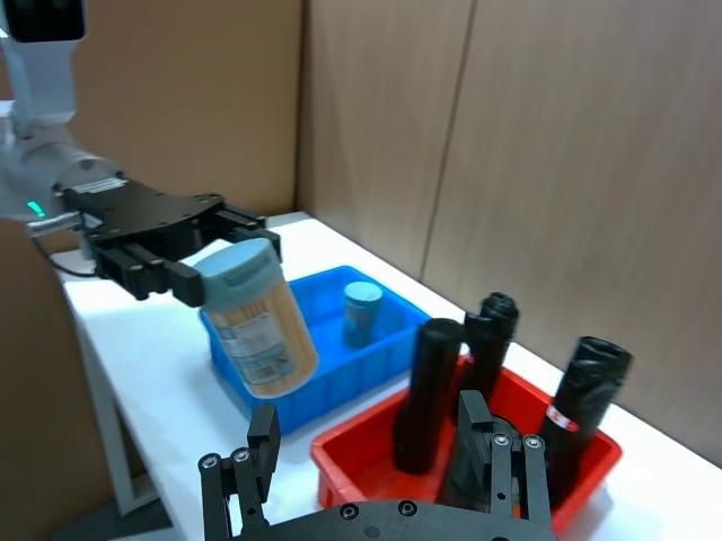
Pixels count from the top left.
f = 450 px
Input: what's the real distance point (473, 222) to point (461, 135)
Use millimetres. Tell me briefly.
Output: Roughly 129mm in a straight line.
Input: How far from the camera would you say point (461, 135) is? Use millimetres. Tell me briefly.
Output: Roughly 653mm.
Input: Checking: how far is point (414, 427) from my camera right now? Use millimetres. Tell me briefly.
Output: About 407mm from the camera.
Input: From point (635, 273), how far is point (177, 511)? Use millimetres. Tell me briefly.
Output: Around 537mm, point to point.
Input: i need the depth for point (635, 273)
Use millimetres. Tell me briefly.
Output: Roughly 512mm from the viewpoint.
